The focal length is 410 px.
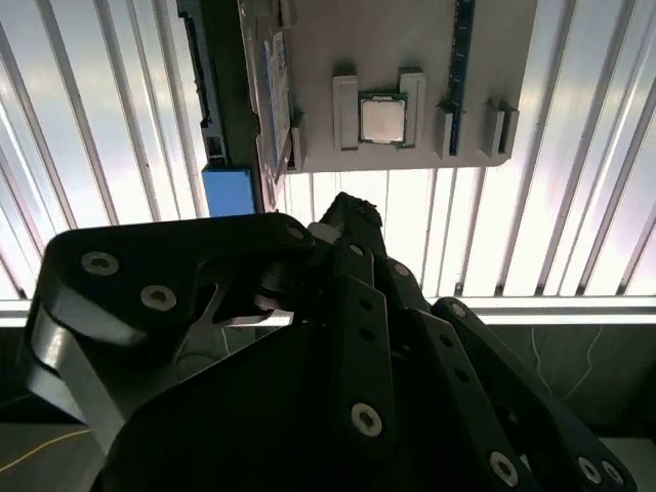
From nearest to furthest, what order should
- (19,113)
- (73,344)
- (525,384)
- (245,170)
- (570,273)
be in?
(73,344) → (525,384) → (245,170) → (19,113) → (570,273)

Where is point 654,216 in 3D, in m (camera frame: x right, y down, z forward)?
(0.290, -0.024, 0.354)

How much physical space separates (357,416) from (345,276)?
42 millimetres

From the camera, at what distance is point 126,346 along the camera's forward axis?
0.221ft

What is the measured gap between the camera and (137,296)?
71mm

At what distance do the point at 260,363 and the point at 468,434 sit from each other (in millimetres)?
38

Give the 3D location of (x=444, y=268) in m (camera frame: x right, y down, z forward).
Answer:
(0.112, 0.023, 0.386)

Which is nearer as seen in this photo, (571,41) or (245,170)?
(245,170)

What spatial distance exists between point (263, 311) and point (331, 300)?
0.023m

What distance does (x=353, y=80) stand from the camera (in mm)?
283

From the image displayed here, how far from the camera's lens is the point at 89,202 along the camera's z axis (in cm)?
35.5

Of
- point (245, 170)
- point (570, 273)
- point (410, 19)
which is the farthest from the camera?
point (570, 273)

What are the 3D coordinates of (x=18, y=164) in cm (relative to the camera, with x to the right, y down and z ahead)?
(-25.8, -6.7, 33.8)

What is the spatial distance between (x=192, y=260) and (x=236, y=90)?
0.096 metres

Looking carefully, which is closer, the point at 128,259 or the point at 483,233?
the point at 128,259

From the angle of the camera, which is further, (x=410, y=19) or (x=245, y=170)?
(x=410, y=19)

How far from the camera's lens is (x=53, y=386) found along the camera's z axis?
79 millimetres

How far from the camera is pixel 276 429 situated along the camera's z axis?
64 millimetres

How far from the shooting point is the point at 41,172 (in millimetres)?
341

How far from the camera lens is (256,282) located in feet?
0.351

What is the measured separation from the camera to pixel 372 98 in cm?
29.3

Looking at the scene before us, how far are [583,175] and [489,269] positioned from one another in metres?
0.112

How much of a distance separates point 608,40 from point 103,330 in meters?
0.357
